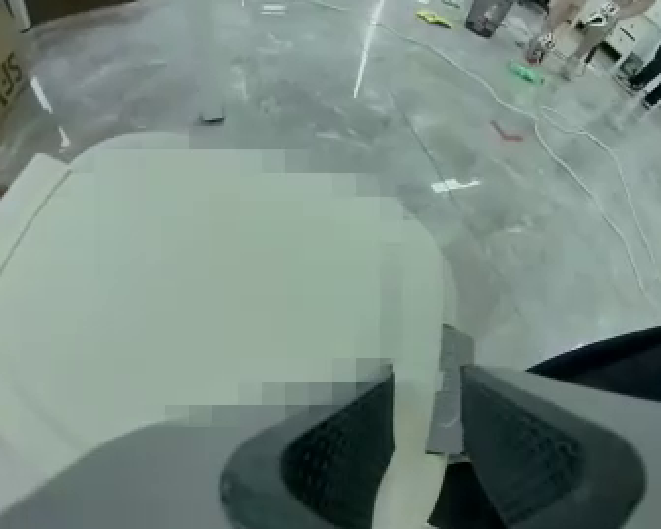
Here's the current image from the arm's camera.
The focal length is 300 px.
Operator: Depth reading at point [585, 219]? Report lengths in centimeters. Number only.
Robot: 72.1
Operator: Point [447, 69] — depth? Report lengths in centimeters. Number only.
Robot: 98.4
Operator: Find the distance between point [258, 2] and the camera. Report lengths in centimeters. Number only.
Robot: 105.5
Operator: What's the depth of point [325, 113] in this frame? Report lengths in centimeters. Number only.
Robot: 78.5
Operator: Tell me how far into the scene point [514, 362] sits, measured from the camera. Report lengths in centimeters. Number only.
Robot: 53.5
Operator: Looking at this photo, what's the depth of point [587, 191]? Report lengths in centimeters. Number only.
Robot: 78.1
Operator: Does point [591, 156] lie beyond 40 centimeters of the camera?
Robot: yes
